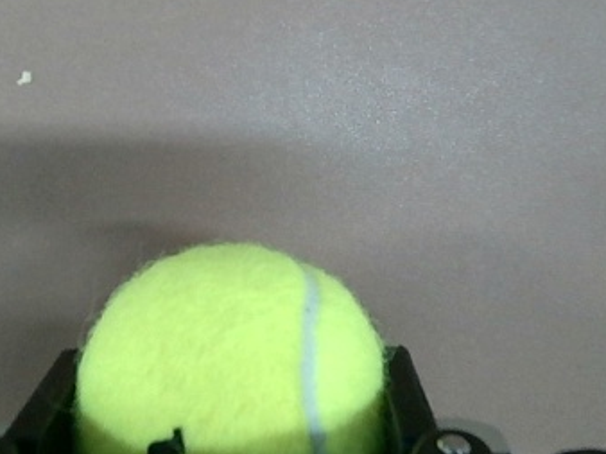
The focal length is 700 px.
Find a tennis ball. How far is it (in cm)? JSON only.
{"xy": [230, 370], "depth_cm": 12.5}
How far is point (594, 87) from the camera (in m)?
0.230
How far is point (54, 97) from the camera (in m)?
0.225
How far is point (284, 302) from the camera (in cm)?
13.3
